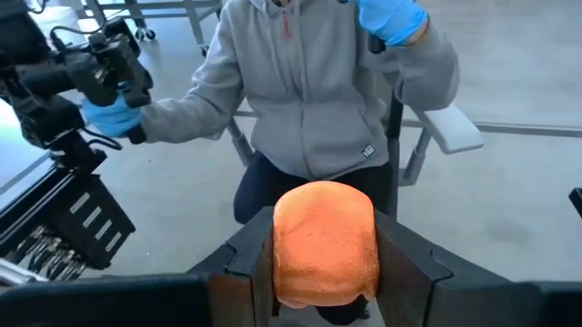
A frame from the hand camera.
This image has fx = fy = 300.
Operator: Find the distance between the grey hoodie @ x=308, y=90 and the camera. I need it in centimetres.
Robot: Measured from the camera, the grey hoodie @ x=308, y=90 is 63.5 centimetres away.
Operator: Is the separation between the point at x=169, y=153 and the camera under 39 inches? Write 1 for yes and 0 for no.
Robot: 0
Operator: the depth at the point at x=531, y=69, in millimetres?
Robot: Relative to the camera, the point at x=531, y=69 sits at a depth of 2270 millimetres.
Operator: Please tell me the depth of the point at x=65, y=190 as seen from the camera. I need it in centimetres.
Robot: The distance between the lens and the point at x=65, y=190 is 53.9 centimetres.
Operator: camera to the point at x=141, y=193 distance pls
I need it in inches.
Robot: Relative to the camera, the point at x=141, y=193 sits at a depth of 68.6 inches.
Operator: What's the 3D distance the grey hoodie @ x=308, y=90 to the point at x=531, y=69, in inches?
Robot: The vector from the grey hoodie @ x=308, y=90 to the point at x=531, y=69 has a length of 99.2 inches.
